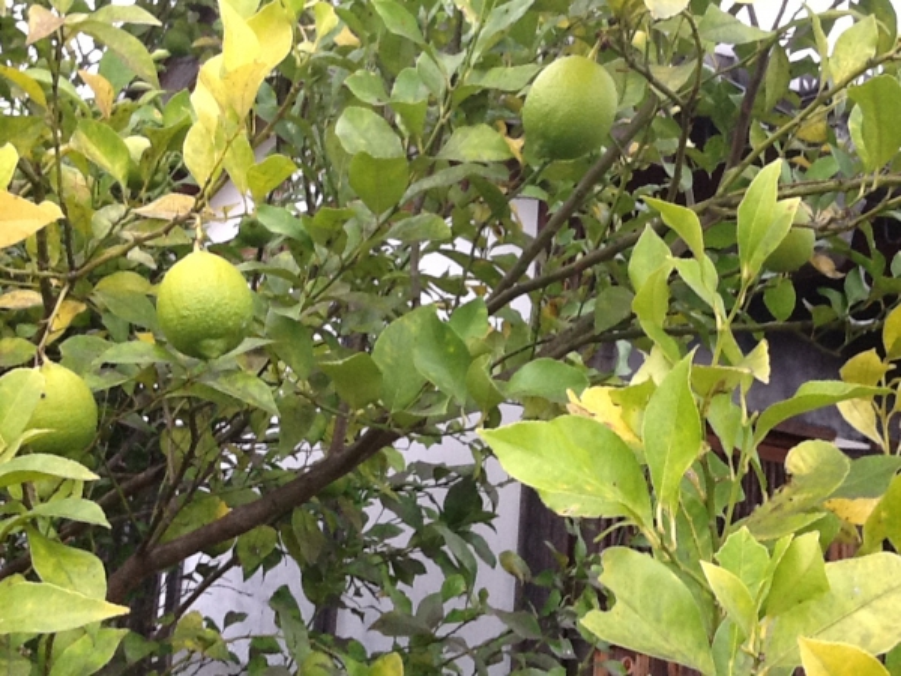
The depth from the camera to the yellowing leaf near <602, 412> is 74.8 cm.
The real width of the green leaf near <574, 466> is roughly 5.1 cm.
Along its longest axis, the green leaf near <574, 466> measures 9.4 cm.
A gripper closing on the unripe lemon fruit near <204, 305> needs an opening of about 6.9 cm.
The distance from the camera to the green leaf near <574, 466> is 64.4 cm.
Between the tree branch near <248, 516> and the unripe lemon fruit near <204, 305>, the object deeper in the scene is the tree branch.
